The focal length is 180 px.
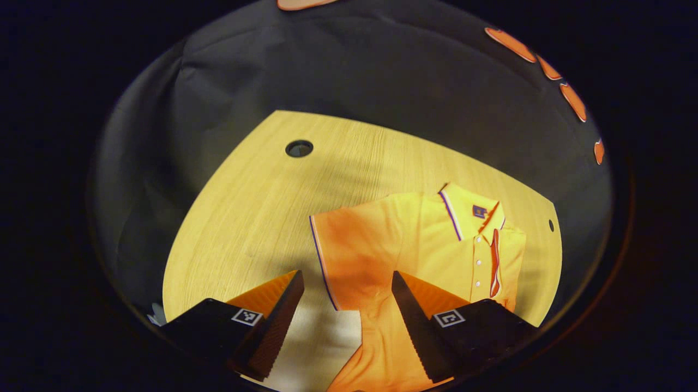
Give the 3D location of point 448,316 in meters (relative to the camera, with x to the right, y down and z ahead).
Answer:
(0.054, 0.072, 0.062)

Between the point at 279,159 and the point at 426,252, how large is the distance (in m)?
0.323

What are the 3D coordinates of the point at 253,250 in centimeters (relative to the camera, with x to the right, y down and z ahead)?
(-13.4, 8.2, 21.3)

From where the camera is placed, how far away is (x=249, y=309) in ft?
0.239

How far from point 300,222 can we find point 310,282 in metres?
0.099

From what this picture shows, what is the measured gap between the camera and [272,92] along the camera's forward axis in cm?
35.4

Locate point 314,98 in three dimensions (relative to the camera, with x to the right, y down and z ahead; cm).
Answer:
(-8.6, -29.8, 37.3)

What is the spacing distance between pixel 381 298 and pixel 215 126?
0.664m

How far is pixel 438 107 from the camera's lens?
12.06 inches

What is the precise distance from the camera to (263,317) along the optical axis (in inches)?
2.58

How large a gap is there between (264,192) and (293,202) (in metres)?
0.059

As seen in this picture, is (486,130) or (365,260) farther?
(486,130)

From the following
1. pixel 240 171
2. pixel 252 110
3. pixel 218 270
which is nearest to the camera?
pixel 218 270

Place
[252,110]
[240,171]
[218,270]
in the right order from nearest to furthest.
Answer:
[218,270], [240,171], [252,110]

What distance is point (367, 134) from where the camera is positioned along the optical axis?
39.2 cm

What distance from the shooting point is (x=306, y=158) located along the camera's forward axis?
0.325 meters

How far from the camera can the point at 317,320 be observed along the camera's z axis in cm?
16.9

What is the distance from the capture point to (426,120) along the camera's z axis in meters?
0.349

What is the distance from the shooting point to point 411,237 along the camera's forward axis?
0.248 meters

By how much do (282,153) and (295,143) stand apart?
0.041 meters

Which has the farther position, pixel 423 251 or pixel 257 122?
pixel 257 122

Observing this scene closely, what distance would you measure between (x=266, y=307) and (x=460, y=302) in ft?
0.409

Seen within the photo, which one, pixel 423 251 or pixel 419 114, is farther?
pixel 419 114
